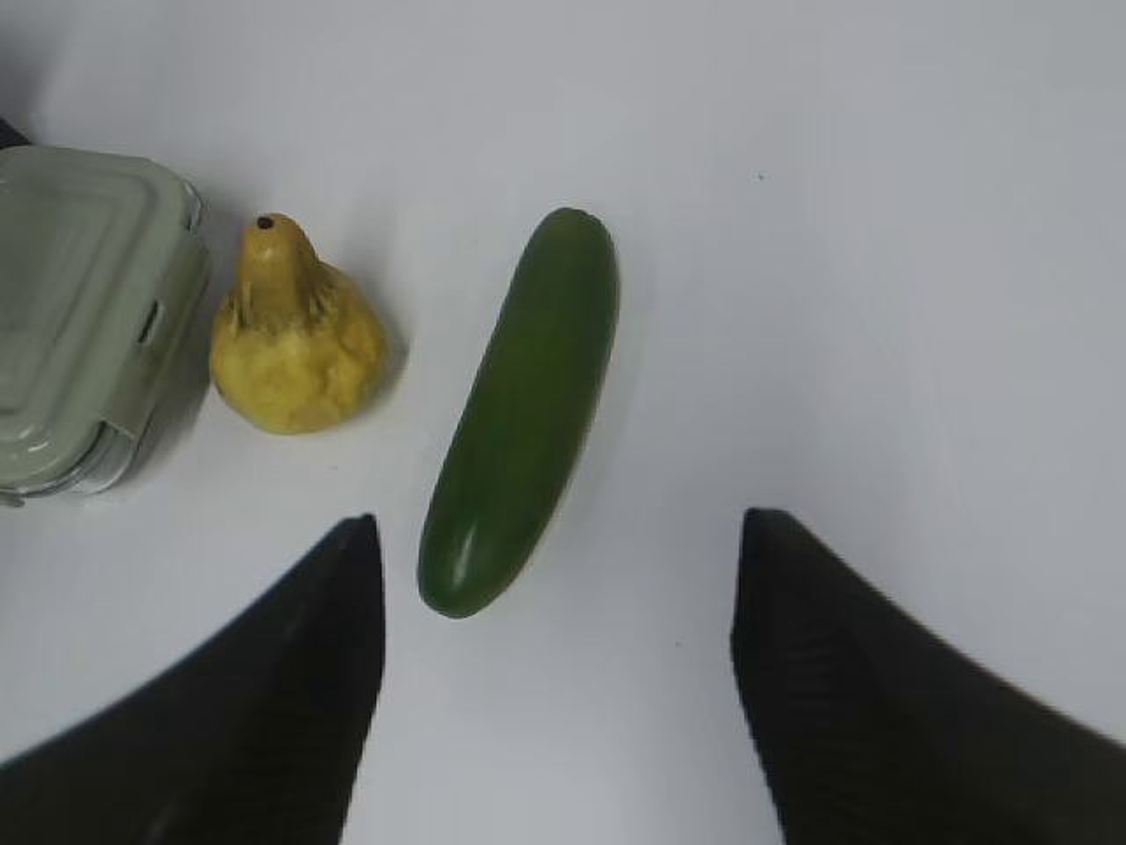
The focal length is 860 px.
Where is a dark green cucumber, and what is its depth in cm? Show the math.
Position in the image: (533, 396)
Edges: (453, 615), (598, 222)
Span in pixels = sqrt((598 - 453)**2 + (615 - 222)**2) = 419 px
Actual span ~ 17.0 cm
Depth = focal length * actual span / span in pixels = 860 * 17.0 / 419 = 34.9 cm
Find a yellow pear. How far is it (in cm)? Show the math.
Position in the image: (299, 342)
Edges: (235, 285), (356, 410)
Span in pixels = sqrt((356 - 235)**2 + (410 - 285)**2) = 174 px
Actual span ~ 6.4 cm
Depth = focal length * actual span / span in pixels = 860 * 6.4 / 174 = 31.6 cm
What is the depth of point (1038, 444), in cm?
34.3
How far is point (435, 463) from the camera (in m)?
0.359
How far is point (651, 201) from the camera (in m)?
0.404
